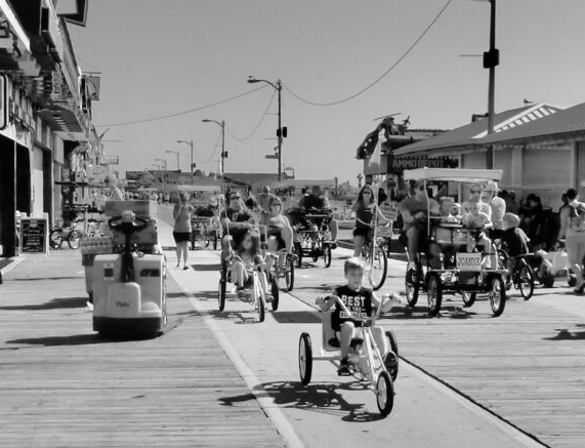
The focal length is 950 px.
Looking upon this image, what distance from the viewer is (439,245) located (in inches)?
544

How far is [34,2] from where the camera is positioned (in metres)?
19.1

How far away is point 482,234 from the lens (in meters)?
14.3

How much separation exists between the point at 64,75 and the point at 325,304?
79.5ft

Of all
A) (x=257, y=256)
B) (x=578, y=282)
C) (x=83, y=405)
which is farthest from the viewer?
(x=578, y=282)

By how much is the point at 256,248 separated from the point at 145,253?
2436 mm

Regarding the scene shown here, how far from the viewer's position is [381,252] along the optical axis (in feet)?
67.1

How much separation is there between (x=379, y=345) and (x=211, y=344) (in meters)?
3.23

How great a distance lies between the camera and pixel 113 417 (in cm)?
707

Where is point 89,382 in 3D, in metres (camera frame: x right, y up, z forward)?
(-1.76, -1.38, 8.34)

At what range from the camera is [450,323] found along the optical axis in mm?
12537

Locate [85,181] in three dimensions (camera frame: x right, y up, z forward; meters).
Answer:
(-12.60, 2.57, 58.10)

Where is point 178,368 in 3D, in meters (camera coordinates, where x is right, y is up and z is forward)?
(-1.07, -1.36, 9.04)

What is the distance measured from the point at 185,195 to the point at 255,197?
9.20m

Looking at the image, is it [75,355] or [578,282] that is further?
[578,282]

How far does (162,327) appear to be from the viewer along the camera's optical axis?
1117cm

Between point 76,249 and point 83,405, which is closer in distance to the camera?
point 83,405

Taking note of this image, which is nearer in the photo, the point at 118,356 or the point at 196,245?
the point at 118,356

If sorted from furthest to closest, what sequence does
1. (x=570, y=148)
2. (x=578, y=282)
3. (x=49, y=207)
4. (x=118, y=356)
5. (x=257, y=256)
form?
(x=49, y=207) > (x=570, y=148) > (x=578, y=282) > (x=257, y=256) > (x=118, y=356)

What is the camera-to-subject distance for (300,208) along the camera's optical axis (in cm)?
2352

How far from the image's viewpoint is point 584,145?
2646 centimetres

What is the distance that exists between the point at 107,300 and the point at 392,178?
3048cm

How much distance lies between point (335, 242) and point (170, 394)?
15.6 metres
